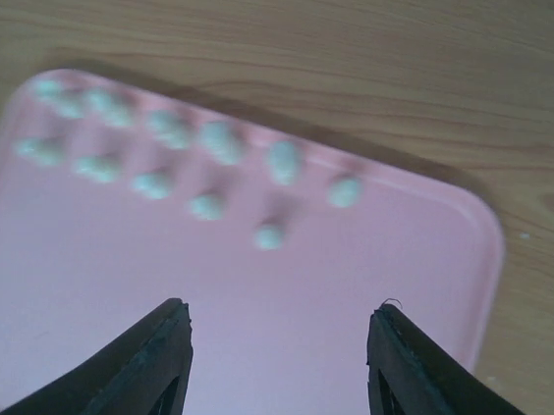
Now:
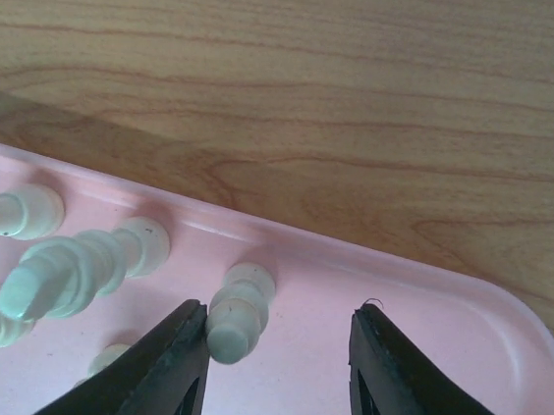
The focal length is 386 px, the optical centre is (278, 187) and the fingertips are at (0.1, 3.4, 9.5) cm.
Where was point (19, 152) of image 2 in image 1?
[225, 115]
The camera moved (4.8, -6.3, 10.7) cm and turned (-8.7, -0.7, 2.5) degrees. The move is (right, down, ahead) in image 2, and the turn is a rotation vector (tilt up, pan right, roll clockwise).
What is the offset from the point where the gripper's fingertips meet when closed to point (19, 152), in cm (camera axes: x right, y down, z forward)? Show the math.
In image 1: (225, 115)
Lens distortion: small
Corrected for the turn = (225, 115) rotated by (8.7, 0.7, -2.5) degrees = (223, 55)
Disparity in x = 223 - 19 = 204 px
Pixels from centre = 223 - 278 = -55 px
Depth = (focal length * move right - pixels from centre * move ahead) / disparity = (386 * 4.8 - (-55) * 10.7) / 204 = (1852.8 - (-588.5)) / 204 = 2441.3 / 204 = 12.0 cm
Right of the camera = (x - centre x) * depth / focal length = (19 - 278) * 12.0 / 386 = -8.1 cm
Down from the camera = (y - centre y) * depth / focal length = (152 - 187) * 12.0 / 386 = -1.1 cm
From the fingertips = (right, down, depth) - fingertips = (-8.1, -1.1, 12.0) - (0.1, 3.4, 9.5) = (-8.2, -4.5, 2.5) cm
Would the fingertips close on that exact spot? no
